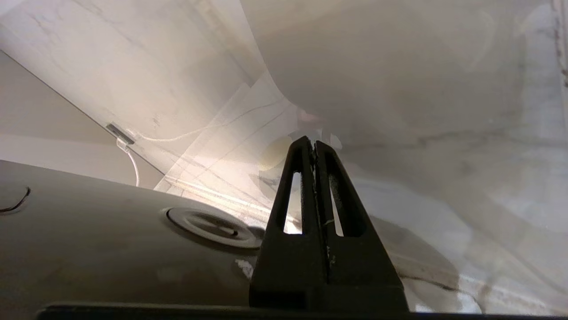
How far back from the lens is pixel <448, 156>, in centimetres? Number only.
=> 16.9
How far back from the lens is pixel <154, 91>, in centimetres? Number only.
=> 39.1
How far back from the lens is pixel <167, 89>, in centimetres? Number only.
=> 36.0
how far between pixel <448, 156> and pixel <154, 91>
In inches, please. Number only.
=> 14.3
